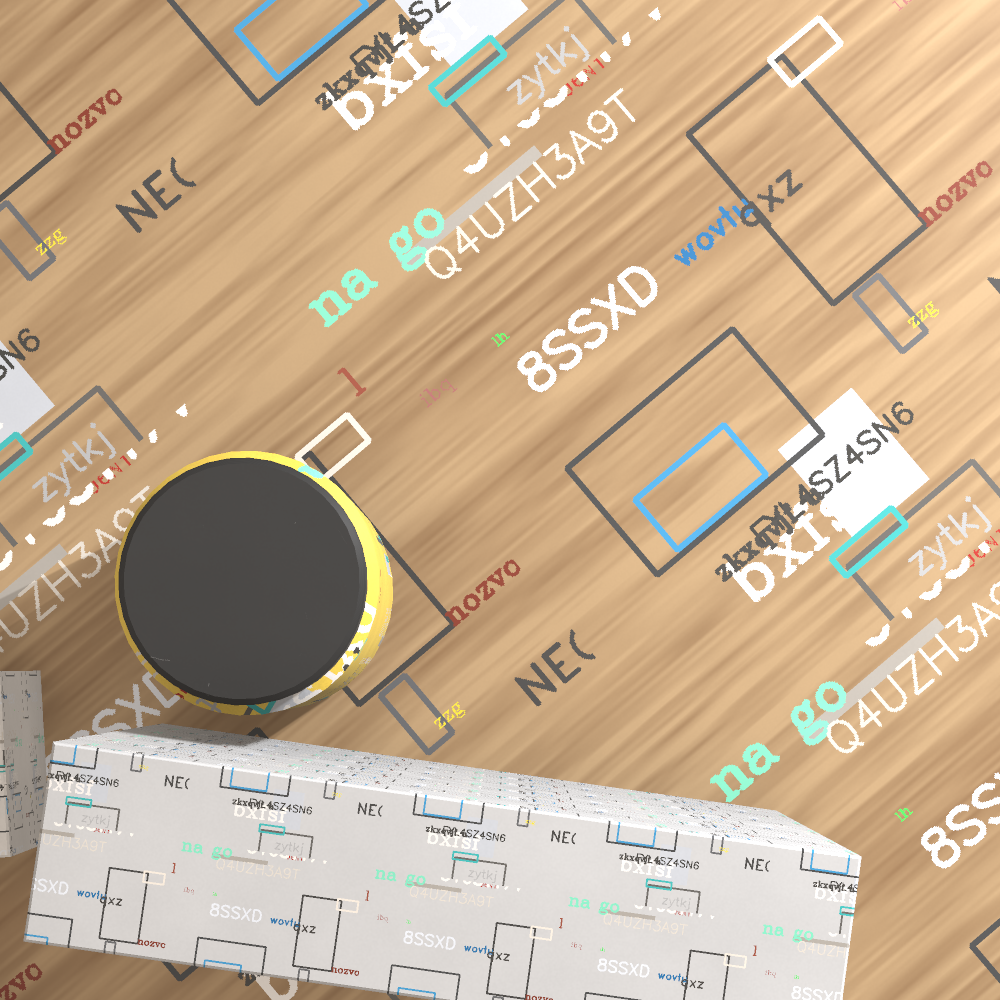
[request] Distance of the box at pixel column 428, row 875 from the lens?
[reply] About 86.1 centimetres.
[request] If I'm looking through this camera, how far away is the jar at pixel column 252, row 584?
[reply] It's about 99.1 centimetres away.
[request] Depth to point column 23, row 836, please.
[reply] Around 107.5 centimetres.
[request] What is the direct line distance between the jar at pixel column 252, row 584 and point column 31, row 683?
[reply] They're about 15.7 centimetres apart.
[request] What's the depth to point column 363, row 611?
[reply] It's about 100.1 centimetres away.
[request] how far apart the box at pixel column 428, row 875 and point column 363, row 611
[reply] Roughly 15.8 centimetres in a straight line.
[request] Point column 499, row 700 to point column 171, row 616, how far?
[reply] Around 18.4 centimetres.
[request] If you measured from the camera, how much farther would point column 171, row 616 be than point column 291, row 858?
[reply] Around 13.0 centimetres, I think.
